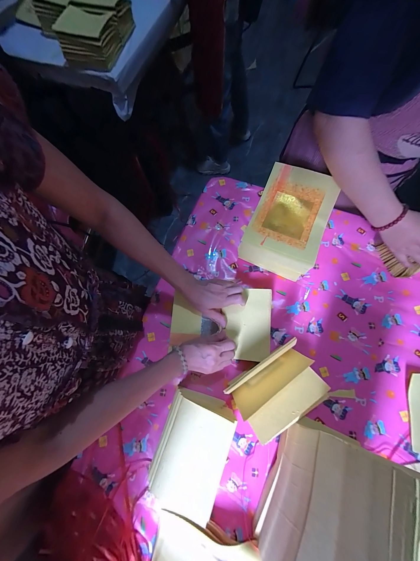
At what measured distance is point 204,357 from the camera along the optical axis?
0.457 m

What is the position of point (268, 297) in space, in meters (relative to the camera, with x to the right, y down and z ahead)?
(0.135, 0.039, 0.516)

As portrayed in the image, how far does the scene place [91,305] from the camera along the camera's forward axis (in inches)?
12.28

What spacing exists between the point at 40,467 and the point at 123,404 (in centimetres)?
11.6

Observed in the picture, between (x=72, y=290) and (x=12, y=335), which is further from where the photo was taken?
(x=72, y=290)

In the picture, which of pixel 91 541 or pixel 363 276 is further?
pixel 363 276

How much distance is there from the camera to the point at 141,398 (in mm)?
382

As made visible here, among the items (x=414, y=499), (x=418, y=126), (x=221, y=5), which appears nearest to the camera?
(x=414, y=499)

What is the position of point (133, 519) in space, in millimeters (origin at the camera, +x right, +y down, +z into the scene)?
(-159, 495, 466)

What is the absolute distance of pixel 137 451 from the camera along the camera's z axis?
503 millimetres

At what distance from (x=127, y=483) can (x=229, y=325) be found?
0.407m

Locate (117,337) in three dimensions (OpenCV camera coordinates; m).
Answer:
(-0.185, 0.113, 0.448)

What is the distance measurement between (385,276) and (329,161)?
339 mm

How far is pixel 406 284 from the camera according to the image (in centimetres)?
56.6

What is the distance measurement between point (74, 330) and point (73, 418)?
12.8 centimetres

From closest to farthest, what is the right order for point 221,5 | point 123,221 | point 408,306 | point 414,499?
point 414,499
point 123,221
point 408,306
point 221,5

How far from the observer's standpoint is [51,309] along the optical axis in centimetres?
23.5

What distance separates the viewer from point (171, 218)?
152.4 cm

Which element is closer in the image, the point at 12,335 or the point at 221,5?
the point at 12,335

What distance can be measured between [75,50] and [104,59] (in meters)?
0.102

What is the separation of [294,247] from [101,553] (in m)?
0.702

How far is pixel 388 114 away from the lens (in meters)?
0.423

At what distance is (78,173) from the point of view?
0.315 m
